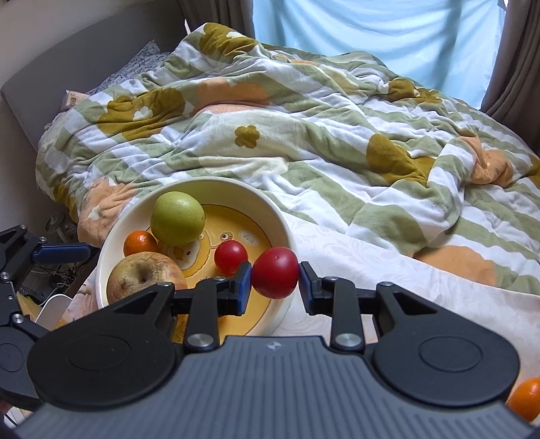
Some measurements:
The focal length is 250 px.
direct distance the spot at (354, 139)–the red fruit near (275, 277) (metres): 0.51
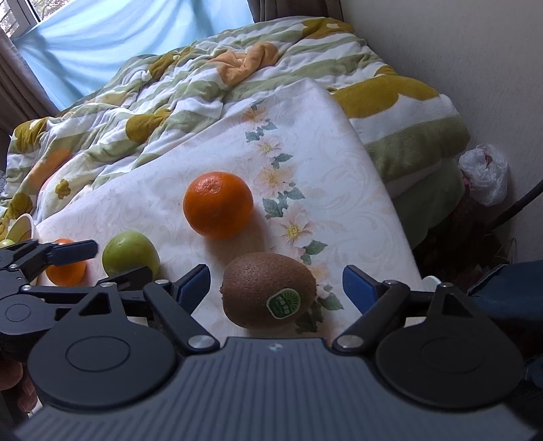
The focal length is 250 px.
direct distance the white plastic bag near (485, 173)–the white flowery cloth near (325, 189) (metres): 0.52
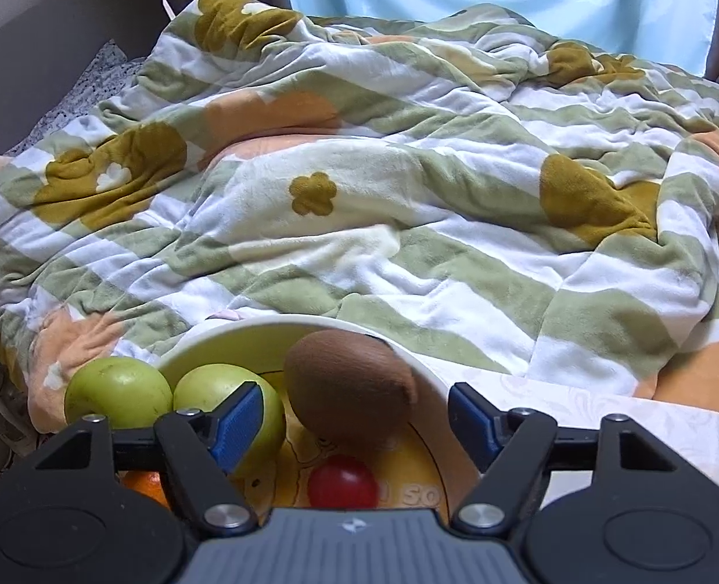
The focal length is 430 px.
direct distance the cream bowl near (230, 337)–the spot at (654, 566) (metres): 0.20
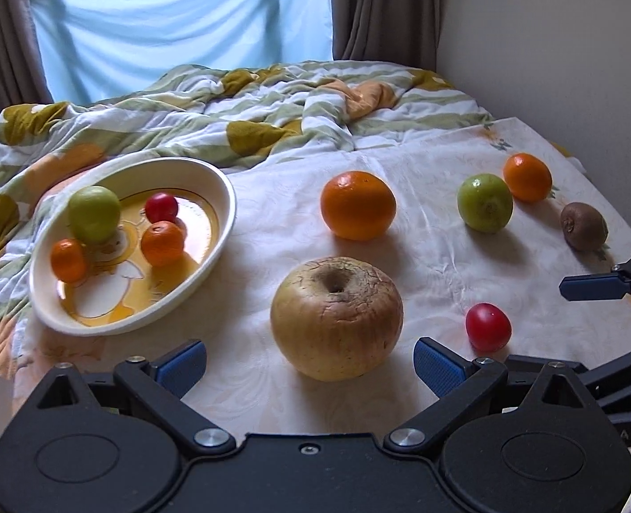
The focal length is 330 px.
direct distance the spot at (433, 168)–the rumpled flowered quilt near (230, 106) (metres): 0.75
